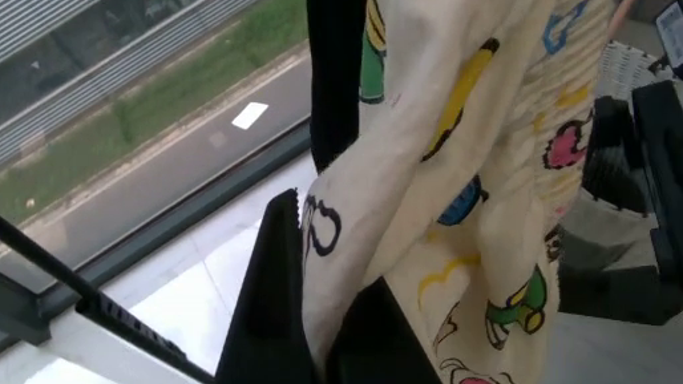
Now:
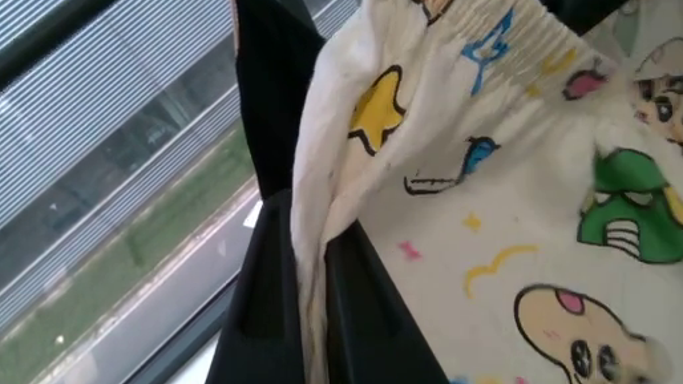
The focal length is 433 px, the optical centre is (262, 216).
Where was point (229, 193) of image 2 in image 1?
[222, 87]
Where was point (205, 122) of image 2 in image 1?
[210, 5]
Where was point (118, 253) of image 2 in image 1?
[100, 127]
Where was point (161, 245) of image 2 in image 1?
[144, 127]
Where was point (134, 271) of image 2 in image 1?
[115, 149]
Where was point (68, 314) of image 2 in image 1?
[41, 179]
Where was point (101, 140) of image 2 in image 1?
[97, 0]
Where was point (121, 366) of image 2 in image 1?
[88, 238]
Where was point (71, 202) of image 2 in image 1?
[61, 61]
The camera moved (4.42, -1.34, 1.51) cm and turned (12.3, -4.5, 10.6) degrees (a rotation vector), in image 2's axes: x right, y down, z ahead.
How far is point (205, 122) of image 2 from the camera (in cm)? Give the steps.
In image 1: (210, 5)
Lens distortion: small
Without the rotation = (210, 5) rotated by (-12.3, 4.5, -10.6) degrees = (220, 120)
Parallax in x = 220 - 205 = 15 px
Pixels from centre = 220 - 262 = -42 px
Depth = (focal length × move right - pixels from centre × move ahead) / parallax = (433 × 4.42 - (-42) × 1.51) / 15 = (1913.86 - (-63.42)) / 15 = 1977.28 / 15 = 131.8 cm
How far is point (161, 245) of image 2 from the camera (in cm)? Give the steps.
In image 1: (144, 127)
Lens distortion: small
Without the rotation = (144, 127) rotated by (-12.3, 4.5, -10.6) degrees = (176, 241)
Parallax in x = 176 - 161 = 15 px
Pixels from centre = 176 - 262 = -86 px
Depth = (focal length × move right - pixels from centre × move ahead) / parallax = (433 × 4.42 - (-86) × 1.51) / 15 = (1913.86 - (-129.86)) / 15 = 2043.72 / 15 = 136.2 cm
